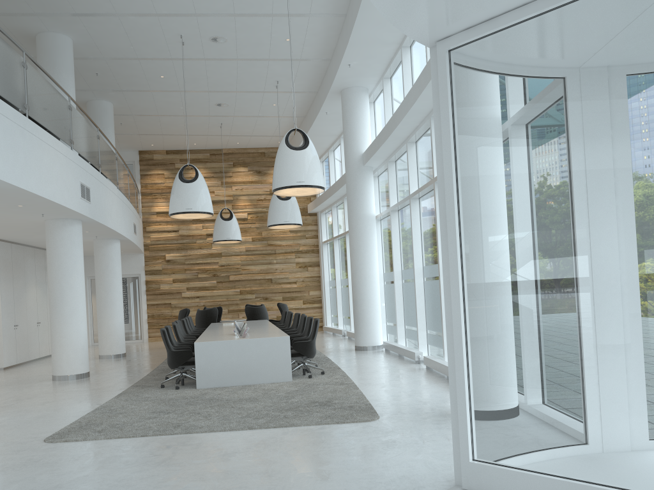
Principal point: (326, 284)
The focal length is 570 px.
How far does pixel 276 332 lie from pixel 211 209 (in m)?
3.02

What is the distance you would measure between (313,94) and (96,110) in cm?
565

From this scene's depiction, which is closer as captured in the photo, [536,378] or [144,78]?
[536,378]

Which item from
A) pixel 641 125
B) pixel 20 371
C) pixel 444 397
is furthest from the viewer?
pixel 20 371

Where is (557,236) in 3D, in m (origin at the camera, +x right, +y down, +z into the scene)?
(1.40, -0.29, 3.43)

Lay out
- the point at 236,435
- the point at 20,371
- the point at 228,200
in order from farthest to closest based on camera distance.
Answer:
the point at 228,200 > the point at 20,371 > the point at 236,435

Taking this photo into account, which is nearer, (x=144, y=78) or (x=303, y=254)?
(x=144, y=78)

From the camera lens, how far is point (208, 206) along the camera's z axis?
11239mm

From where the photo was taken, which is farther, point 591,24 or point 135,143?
point 135,143

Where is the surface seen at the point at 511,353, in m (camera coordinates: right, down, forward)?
(1.20, 0.45, 3.67)

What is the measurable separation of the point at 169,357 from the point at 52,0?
6.51 m

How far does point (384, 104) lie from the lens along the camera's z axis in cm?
1251

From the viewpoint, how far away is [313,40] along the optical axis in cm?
1188

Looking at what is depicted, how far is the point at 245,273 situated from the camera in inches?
793

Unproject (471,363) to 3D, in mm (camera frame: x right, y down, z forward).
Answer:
(987, 543, 3883)

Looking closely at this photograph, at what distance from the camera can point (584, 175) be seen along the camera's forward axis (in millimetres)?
3309

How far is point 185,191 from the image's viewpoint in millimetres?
11040

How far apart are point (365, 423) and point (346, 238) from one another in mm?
11538

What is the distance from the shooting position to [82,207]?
34.4 ft

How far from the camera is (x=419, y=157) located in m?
10.8

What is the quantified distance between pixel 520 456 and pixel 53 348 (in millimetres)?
9690

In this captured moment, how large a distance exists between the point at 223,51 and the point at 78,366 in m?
7.19

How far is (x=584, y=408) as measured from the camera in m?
3.35
